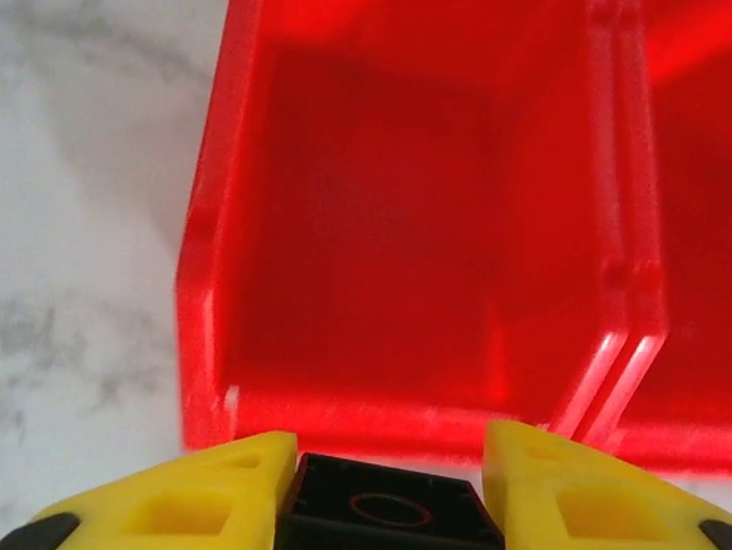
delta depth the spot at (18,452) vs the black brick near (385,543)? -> 0.124 meters
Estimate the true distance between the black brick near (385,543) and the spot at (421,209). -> 0.182 meters
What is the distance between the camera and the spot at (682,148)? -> 0.270 meters
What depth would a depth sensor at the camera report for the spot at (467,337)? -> 0.226 meters
